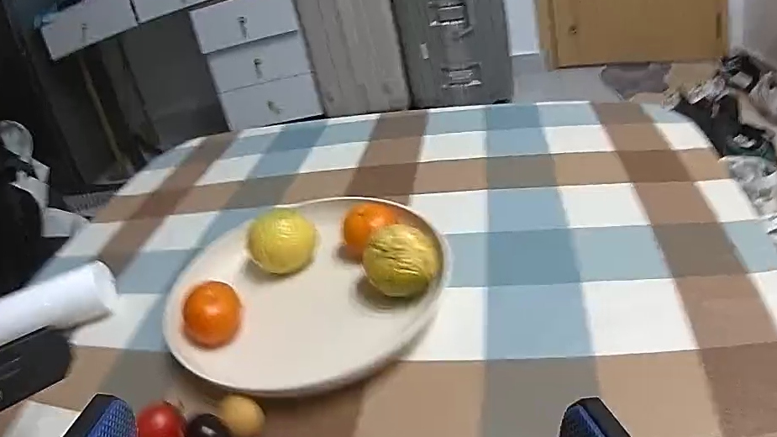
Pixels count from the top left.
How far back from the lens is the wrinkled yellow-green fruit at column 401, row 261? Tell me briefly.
31.7cm or so.
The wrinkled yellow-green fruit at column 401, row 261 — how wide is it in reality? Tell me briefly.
4.7cm
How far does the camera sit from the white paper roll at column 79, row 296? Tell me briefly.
Somewhere near 38.8cm.
